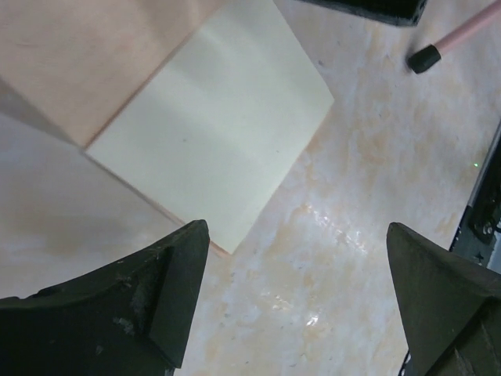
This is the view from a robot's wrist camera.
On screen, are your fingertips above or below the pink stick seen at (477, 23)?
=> below
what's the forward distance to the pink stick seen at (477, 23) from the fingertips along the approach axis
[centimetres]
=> approx. 22.2 cm
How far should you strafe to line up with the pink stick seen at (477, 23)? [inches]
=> right: 6.3 in
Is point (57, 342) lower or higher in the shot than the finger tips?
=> lower
